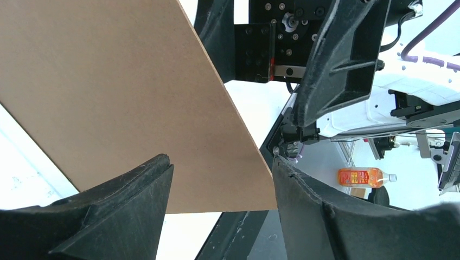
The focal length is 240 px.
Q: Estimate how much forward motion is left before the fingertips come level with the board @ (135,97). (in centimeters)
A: 5.2 cm
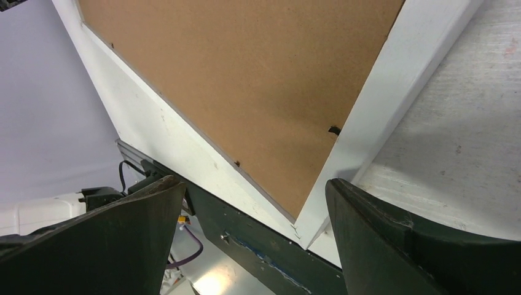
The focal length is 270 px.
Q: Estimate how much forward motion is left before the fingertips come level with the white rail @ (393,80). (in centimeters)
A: 0.7 cm
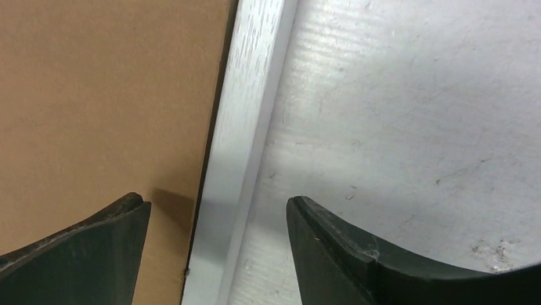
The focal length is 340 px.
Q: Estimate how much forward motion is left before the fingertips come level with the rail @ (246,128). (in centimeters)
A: 2.5 cm
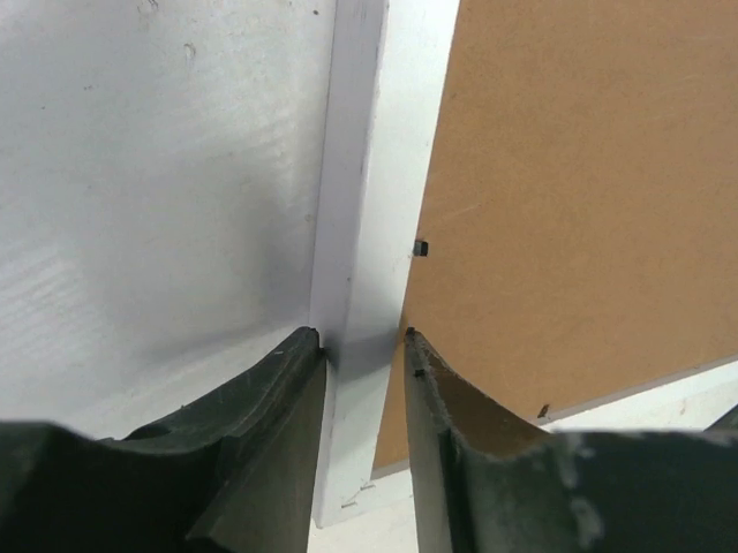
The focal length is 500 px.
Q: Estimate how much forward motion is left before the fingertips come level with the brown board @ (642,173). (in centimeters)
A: 6.0 cm
